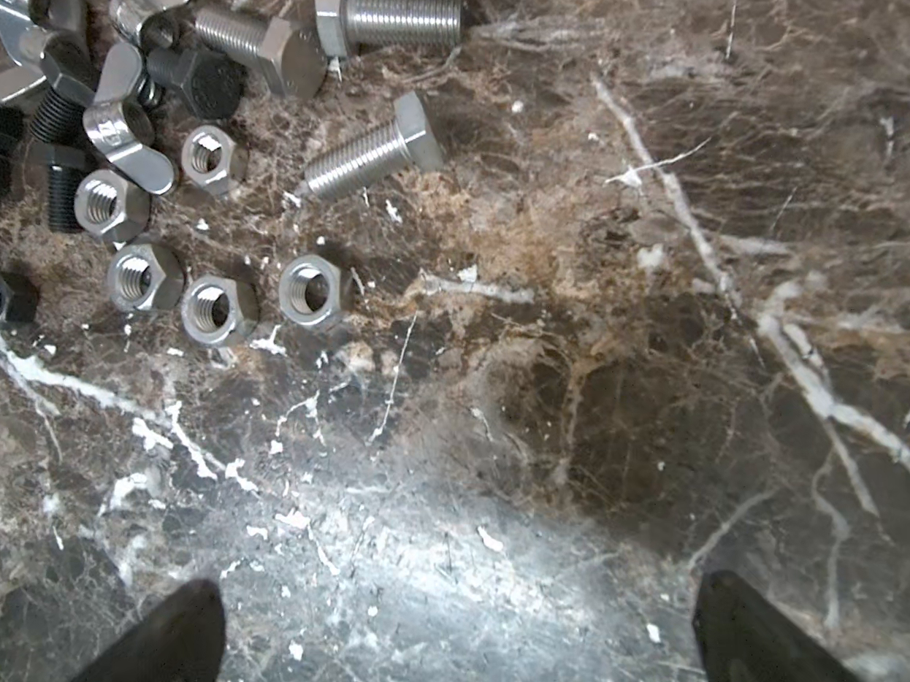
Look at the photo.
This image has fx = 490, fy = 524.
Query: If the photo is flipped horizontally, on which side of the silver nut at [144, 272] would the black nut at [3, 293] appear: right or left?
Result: Right
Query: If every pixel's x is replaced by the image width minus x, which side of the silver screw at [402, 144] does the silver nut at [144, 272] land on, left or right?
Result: Right
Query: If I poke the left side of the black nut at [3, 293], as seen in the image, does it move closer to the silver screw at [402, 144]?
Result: Yes
